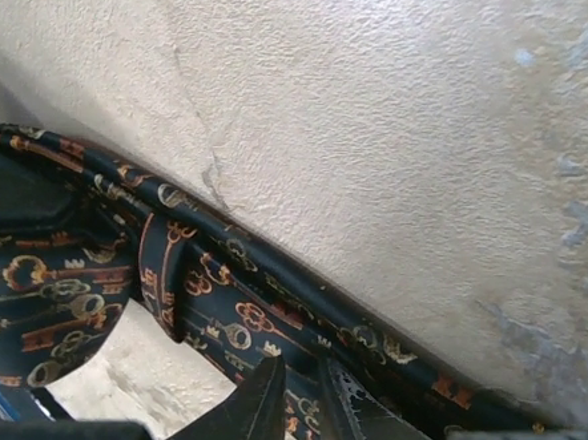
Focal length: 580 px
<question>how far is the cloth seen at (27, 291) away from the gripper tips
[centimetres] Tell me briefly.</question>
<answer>Measured from the fingertips, the cloth is 7.5 cm away.</answer>
